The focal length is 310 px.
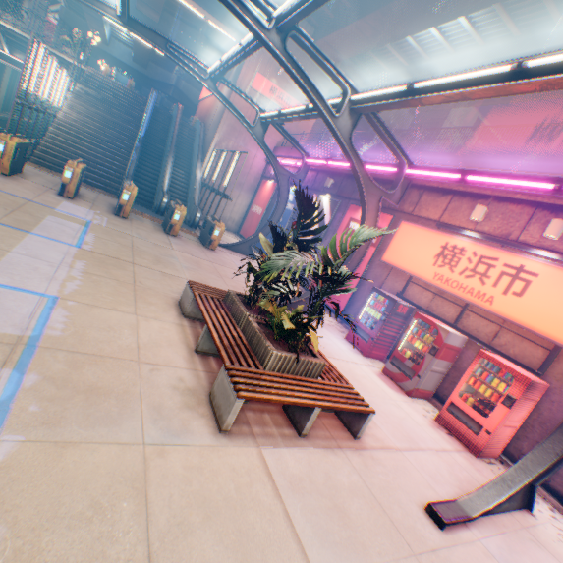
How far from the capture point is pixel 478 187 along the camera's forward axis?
8.64m

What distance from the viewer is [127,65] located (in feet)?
151

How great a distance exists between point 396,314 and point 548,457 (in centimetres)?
498

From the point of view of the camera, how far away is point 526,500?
579cm

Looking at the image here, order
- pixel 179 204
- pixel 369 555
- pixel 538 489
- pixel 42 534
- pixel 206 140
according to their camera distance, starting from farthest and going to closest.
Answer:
1. pixel 206 140
2. pixel 179 204
3. pixel 538 489
4. pixel 369 555
5. pixel 42 534

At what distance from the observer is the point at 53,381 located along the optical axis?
3580 mm

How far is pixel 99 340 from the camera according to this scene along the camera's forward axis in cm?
467

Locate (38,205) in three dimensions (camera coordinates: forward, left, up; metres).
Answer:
(9.19, 7.34, 2.29)

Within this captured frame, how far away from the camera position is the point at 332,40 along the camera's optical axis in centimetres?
1964

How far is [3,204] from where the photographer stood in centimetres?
796

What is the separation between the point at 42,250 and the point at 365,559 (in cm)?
774

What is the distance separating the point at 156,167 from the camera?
792 inches

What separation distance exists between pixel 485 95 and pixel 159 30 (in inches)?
1350

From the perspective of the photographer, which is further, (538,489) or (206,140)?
(206,140)

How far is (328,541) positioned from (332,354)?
18.5ft

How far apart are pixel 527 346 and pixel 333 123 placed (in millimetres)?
7596

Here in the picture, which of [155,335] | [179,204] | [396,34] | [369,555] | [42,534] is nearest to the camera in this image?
[42,534]

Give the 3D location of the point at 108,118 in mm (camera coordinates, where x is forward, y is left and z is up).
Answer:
(19187, 10874, 10224)

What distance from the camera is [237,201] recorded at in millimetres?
23695

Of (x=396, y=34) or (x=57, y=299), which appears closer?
(x=57, y=299)

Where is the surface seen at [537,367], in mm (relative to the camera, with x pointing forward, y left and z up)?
(7302, -5732, -1937)

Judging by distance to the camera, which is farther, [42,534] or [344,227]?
[344,227]

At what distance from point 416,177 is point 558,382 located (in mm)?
6763
